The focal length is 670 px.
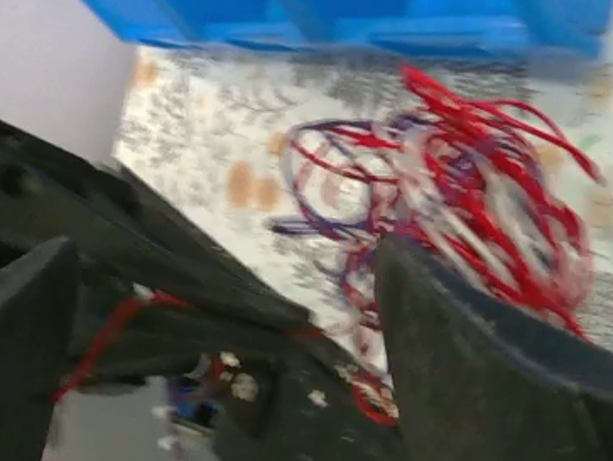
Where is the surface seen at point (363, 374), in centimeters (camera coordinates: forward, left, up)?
(43.9, -3.5, -9.0)

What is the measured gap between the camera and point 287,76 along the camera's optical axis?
0.50 metres

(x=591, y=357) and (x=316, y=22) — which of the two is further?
(x=316, y=22)

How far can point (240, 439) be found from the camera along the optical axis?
523mm

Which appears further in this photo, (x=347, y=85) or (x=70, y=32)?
(x=70, y=32)

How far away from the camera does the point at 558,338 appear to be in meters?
0.10

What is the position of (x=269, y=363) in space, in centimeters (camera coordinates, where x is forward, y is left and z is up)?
(50.4, 2.9, -9.8)

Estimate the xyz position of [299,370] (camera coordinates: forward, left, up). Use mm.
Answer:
(483, 6, -98)

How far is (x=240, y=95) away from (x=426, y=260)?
44.3 centimetres

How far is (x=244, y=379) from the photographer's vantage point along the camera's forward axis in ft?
1.69

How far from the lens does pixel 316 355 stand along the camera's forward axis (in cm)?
47.1

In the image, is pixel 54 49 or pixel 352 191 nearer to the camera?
pixel 352 191

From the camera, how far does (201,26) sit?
0.49 metres

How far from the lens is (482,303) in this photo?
109 millimetres

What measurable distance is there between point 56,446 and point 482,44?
2.212 feet

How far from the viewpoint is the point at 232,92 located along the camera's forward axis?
0.56 m

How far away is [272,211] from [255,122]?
7.8 cm

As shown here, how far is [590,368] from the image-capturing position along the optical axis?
0.274ft

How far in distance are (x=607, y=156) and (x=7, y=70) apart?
1.984 ft

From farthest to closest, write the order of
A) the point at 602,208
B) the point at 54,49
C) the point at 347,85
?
the point at 54,49, the point at 347,85, the point at 602,208

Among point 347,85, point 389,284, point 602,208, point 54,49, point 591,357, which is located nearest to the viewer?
point 591,357

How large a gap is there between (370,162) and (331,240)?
61mm

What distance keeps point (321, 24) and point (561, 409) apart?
33.0cm
